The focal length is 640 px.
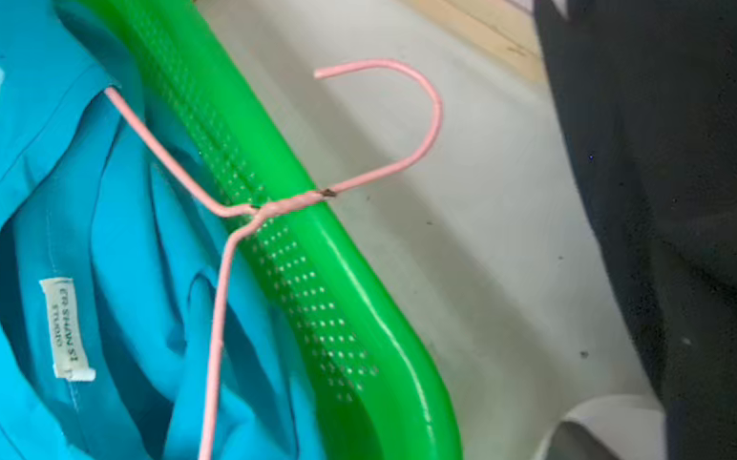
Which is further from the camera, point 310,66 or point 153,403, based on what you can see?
point 310,66

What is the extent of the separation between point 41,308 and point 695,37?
1.090 ft

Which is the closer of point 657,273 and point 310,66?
point 657,273

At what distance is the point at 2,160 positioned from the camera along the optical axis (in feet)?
0.909

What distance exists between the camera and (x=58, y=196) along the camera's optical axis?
0.289 metres

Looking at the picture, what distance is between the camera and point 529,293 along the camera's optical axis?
0.378 metres

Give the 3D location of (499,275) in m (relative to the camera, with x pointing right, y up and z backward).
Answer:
(0.068, -0.020, -0.379)

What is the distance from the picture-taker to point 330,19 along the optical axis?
16.65 inches

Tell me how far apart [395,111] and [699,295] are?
7.82 inches

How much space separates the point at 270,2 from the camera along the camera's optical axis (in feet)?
1.392

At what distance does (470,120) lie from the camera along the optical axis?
16.05 inches

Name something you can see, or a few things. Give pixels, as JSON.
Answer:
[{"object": "pink hanger", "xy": [216, 364]}]

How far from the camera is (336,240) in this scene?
0.273 meters

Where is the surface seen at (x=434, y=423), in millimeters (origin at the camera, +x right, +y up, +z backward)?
(21, -63, -258)

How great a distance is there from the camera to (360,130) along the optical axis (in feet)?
1.309

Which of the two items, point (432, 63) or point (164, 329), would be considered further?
point (432, 63)

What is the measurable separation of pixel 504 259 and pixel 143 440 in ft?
0.688

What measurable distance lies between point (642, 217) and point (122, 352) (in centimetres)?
24.1
